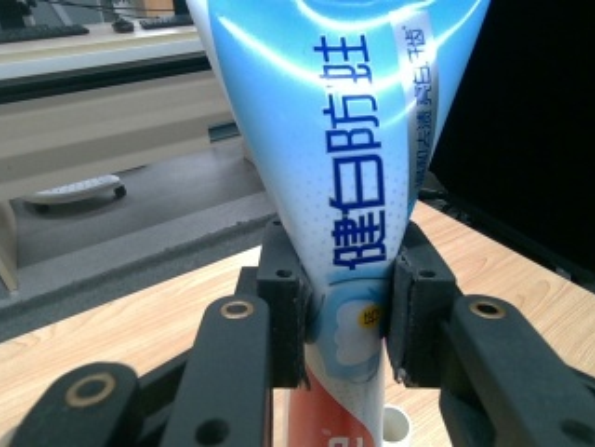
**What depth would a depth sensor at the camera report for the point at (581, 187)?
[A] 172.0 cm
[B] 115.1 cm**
B

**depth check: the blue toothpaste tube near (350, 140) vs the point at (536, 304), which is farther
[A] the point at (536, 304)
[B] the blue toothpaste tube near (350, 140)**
A

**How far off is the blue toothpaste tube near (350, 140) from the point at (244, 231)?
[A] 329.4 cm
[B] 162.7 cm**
B

